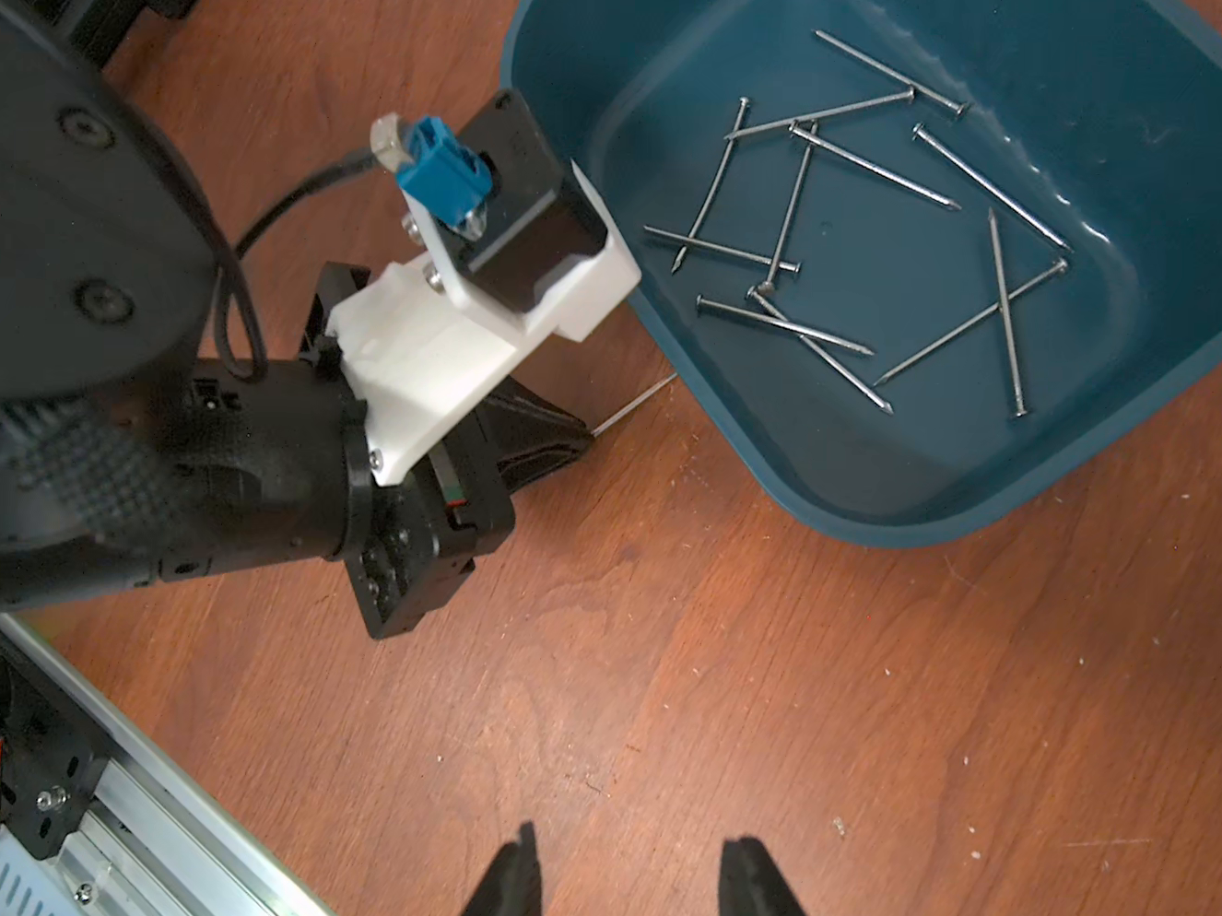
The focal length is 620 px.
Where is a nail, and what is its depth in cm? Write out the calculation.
Position in the image: (919, 131)
Edge pixels: (914, 128), (1062, 248)
Span in the image = √((1062 − 914)² + (248 − 128)²) = 191 px
Real span ≈ 7.1 cm
Distance = focal length × real span ÷ span in the image = 620 × 7.1 ÷ 191 = 23.0 cm
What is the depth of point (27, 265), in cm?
8.6
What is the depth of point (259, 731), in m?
0.311
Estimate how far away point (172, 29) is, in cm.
37.1
